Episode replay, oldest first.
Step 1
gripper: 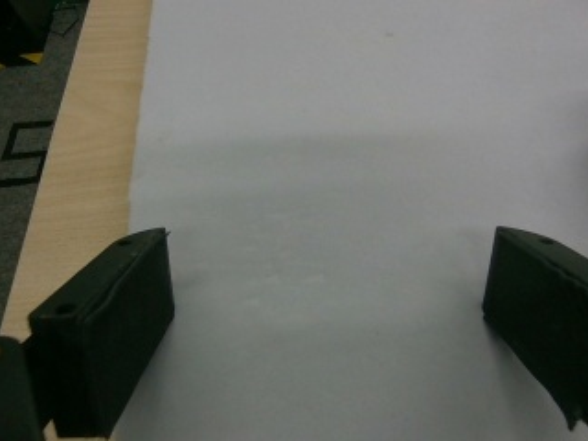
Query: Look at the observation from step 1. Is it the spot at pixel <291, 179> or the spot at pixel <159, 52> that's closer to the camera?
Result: spot at pixel <291, 179>
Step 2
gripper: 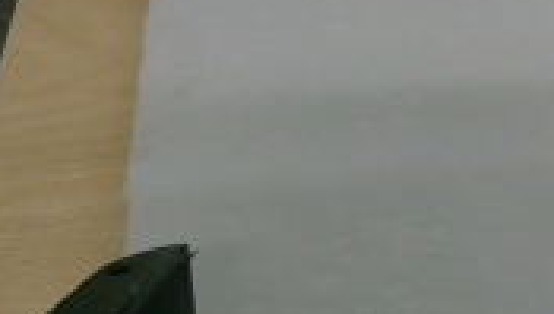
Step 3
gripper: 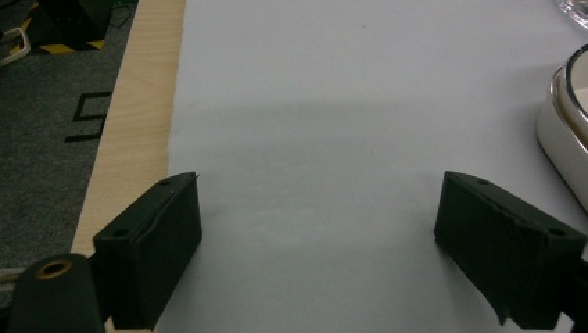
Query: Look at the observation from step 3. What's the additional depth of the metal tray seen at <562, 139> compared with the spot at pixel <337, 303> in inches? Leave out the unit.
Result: 0.8
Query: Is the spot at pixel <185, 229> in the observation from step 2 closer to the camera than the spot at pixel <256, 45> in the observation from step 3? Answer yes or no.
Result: yes
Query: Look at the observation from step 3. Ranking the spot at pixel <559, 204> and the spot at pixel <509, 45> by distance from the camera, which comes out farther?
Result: spot at pixel <509, 45>
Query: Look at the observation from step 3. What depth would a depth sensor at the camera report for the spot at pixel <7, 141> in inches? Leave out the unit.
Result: 36.1
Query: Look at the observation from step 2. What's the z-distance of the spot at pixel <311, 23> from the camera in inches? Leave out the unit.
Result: 5.7
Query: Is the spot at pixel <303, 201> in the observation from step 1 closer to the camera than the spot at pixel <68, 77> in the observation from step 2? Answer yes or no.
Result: yes
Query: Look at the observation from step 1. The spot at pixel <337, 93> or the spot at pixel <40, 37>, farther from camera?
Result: spot at pixel <40, 37>
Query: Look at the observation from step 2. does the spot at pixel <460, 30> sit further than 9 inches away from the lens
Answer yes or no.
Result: no
